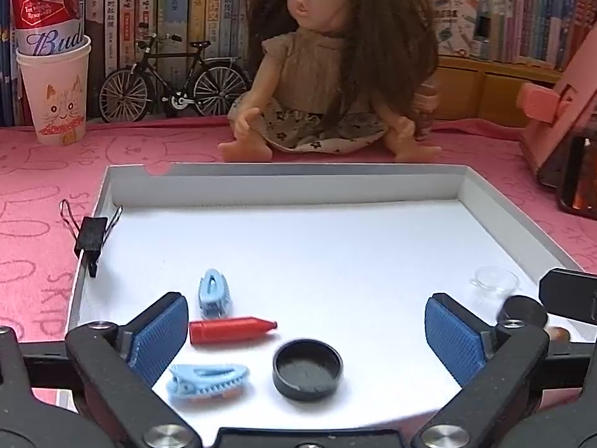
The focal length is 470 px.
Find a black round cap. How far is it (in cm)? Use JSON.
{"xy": [308, 368], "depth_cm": 22.0}
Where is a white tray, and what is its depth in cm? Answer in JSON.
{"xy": [288, 183], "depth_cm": 36.7}
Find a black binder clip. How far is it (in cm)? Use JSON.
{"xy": [93, 234], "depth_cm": 24.8}
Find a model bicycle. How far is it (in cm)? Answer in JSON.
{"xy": [178, 100], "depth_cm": 50.6}
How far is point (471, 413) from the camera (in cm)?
6.4
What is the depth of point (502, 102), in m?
0.608
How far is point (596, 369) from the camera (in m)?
0.073
